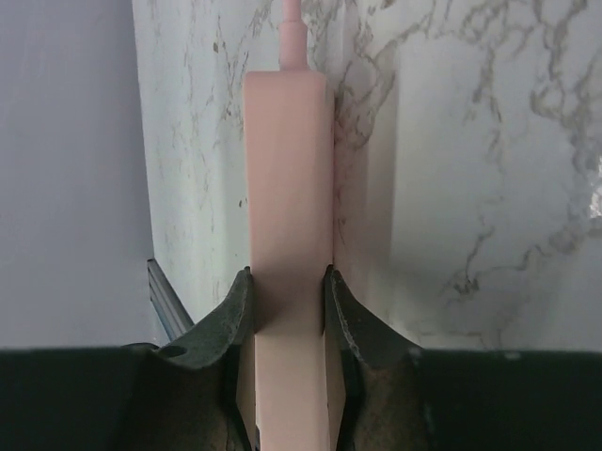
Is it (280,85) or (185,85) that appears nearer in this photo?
(280,85)

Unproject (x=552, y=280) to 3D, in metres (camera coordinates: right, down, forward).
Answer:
(0.064, 0.014, 0.092)

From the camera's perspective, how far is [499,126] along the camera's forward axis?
0.322 ft

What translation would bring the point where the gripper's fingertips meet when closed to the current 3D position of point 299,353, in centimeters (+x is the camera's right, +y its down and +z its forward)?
(0.2, 2.8, -0.9)

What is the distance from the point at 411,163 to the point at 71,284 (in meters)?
0.614

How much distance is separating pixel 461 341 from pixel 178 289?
406mm

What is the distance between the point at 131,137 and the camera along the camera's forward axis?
0.553m

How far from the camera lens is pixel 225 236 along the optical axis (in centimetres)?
29.0

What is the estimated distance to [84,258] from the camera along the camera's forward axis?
1.890 feet

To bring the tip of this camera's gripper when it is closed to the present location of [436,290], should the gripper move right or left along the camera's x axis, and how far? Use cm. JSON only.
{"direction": "right", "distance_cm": 4.8}

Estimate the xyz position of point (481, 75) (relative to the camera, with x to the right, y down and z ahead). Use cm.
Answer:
(5.0, -4.2, 10.1)

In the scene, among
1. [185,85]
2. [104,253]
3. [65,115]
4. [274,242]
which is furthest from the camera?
[104,253]

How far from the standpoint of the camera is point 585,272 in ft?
0.283

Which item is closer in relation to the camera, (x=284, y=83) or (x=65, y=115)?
(x=284, y=83)

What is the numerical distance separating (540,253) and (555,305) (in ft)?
0.045

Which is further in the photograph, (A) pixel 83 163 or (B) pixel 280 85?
(A) pixel 83 163

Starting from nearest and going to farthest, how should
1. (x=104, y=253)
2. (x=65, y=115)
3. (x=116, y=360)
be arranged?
(x=116, y=360), (x=65, y=115), (x=104, y=253)

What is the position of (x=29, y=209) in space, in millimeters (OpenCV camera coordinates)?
(-382, -24, 515)

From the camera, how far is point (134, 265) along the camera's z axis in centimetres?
62.2

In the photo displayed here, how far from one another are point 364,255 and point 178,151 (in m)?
0.281

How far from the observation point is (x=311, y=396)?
145 mm

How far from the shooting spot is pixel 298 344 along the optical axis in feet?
0.458

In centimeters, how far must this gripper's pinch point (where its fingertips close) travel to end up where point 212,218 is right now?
17.9

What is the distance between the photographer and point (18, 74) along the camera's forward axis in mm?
462

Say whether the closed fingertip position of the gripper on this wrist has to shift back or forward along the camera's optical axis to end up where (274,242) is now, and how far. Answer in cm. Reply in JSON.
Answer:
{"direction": "back", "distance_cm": 1.9}

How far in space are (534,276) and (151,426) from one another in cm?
9.6

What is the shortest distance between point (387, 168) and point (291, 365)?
8.3cm
